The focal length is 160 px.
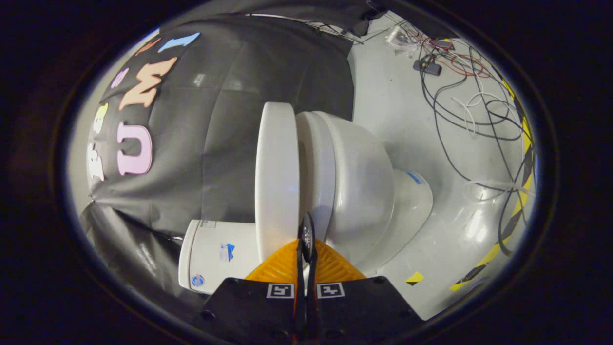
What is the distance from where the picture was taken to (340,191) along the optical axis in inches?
5.76

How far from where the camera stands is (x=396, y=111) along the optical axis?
1.526 feet

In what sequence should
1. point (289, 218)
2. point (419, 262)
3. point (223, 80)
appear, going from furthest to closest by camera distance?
point (223, 80)
point (419, 262)
point (289, 218)

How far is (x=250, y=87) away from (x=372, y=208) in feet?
2.20

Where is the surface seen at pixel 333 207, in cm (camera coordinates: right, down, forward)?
(2.6, 3.7, 14.6)

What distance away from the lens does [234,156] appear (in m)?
0.61

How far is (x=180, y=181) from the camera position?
0.56 meters

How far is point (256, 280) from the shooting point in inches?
2.84

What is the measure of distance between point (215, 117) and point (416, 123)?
731 mm

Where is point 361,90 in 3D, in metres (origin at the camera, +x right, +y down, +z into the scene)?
(0.271, -0.471, 0.660)

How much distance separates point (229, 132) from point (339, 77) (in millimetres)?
606

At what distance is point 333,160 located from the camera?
156mm

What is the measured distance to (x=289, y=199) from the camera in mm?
128

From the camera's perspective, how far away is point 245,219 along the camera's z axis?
2.326 ft

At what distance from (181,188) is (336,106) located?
85.5 centimetres

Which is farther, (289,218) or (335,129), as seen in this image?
(335,129)

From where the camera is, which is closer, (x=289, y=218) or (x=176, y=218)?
(x=289, y=218)

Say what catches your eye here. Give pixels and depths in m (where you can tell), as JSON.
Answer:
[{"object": "pale floor", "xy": [397, 123], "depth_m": 0.465}, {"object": "bowl", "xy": [362, 180], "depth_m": 0.154}, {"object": "seat", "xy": [312, 167]}, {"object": "toilet lid", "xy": [277, 176], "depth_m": 0.129}]
